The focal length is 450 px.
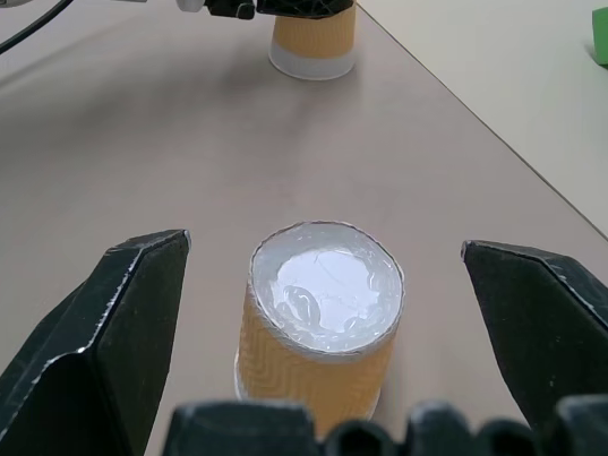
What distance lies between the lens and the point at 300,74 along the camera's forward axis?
1.187ft

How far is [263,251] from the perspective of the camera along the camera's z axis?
0.164 meters

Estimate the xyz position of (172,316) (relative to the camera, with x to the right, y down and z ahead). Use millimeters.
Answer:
(-26, 18, 90)

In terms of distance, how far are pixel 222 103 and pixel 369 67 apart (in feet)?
0.453

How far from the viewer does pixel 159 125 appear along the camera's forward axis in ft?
1.024

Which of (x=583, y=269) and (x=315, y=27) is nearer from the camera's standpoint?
(x=583, y=269)

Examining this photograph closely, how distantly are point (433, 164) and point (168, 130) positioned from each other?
0.188m

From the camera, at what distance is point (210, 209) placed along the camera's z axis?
27.1 cm

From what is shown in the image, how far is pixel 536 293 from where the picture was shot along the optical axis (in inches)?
2.99

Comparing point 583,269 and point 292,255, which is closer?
point 583,269

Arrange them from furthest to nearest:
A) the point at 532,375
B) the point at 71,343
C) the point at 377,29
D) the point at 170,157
the point at 377,29 → the point at 170,157 → the point at 532,375 → the point at 71,343

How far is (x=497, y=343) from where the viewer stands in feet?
0.294

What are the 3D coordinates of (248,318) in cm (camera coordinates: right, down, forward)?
(-2.0, 3.2, 16.1)

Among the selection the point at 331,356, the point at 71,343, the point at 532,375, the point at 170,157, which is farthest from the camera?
the point at 170,157

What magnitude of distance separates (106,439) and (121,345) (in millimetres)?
14

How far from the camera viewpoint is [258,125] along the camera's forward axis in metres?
0.325

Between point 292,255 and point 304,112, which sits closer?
point 292,255

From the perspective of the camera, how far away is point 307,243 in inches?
6.59

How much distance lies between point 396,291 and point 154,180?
186 mm

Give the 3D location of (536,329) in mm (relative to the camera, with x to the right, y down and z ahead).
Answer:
(39, 17, 76)

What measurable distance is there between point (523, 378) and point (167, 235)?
0.239 feet

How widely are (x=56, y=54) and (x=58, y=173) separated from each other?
0.131m

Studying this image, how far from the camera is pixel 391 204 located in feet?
0.949
